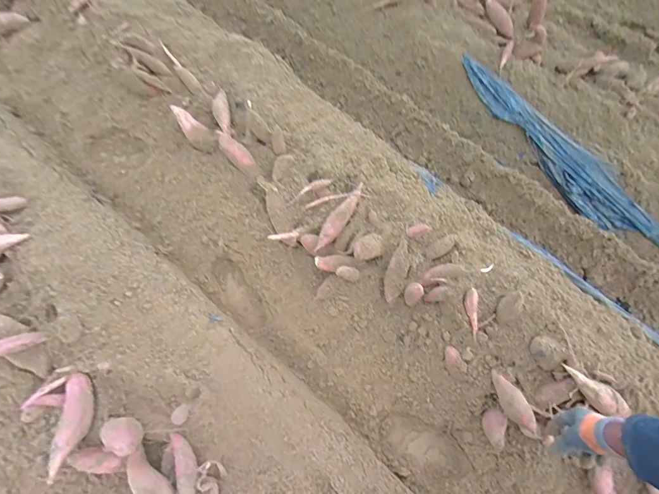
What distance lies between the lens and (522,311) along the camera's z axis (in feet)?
3.789

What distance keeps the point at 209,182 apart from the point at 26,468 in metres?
1.026

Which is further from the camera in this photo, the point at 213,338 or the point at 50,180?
the point at 50,180

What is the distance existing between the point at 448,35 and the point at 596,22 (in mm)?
996

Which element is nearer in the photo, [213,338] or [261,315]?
[213,338]

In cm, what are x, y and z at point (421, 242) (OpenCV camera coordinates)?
(32.6, -1.5, 132.0)

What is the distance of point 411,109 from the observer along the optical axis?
1710 mm

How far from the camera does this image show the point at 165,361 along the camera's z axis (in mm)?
1211

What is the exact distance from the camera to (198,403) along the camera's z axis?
1.132 metres

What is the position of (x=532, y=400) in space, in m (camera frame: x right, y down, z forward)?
(0.615, 0.464, 1.096)

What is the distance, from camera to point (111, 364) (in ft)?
3.968

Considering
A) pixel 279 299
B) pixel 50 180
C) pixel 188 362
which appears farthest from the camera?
pixel 50 180

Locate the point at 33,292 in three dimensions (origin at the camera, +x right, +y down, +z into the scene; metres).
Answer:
(-0.923, 0.143, 1.315)

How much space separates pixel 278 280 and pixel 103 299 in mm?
548

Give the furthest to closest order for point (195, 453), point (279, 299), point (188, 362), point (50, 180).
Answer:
point (50, 180)
point (279, 299)
point (188, 362)
point (195, 453)

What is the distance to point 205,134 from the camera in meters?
1.525

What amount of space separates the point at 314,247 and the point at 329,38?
1.371m

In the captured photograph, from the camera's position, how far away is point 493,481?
3.666ft

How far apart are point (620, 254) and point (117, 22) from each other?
2320 mm

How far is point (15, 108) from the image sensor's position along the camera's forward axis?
1917 millimetres

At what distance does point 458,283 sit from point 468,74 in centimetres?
112.4

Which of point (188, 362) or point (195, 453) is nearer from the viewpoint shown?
point (195, 453)

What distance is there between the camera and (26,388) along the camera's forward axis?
1263 millimetres
